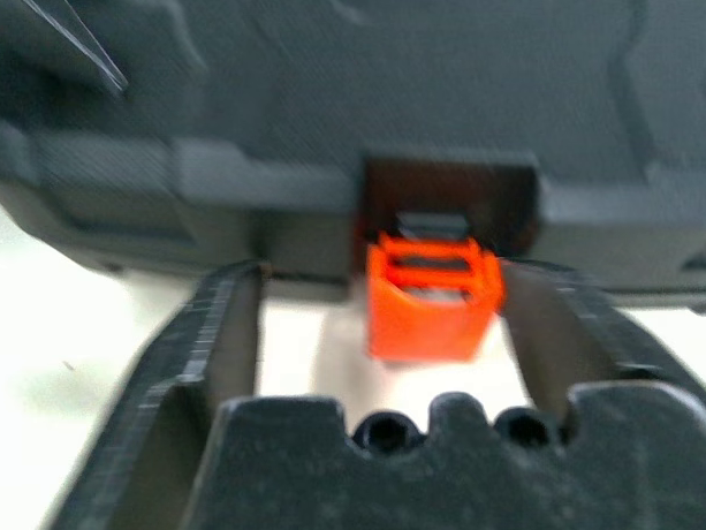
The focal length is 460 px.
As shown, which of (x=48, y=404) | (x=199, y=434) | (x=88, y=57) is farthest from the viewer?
(x=48, y=404)

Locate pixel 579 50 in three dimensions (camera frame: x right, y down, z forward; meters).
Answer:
(0.054, -0.051, 0.108)

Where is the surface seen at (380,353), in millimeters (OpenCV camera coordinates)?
(7, 23, 117)

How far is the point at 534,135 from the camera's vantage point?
0.324ft

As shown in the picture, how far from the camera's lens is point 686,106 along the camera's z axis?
0.10 m

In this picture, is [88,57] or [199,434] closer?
[199,434]

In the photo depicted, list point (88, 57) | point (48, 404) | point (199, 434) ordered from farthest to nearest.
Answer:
point (48, 404)
point (88, 57)
point (199, 434)

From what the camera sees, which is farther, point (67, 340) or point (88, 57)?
point (67, 340)

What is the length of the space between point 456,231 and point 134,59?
85mm

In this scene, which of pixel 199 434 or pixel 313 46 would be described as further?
pixel 313 46

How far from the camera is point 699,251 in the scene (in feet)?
0.34

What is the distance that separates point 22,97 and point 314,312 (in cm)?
9.2

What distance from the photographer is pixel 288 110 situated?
0.329ft

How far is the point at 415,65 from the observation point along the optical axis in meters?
0.10

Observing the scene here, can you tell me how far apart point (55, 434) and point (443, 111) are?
0.432 feet

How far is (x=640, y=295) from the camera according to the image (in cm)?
12.0

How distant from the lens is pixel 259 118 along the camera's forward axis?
0.327 feet

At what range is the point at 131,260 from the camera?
0.11m

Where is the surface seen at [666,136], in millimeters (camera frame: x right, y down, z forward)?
(69, -28, 100)

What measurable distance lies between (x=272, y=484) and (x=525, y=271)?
64 millimetres

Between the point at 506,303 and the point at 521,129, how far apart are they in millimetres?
38

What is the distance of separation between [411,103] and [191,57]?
0.05 metres

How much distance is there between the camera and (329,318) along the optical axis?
142mm
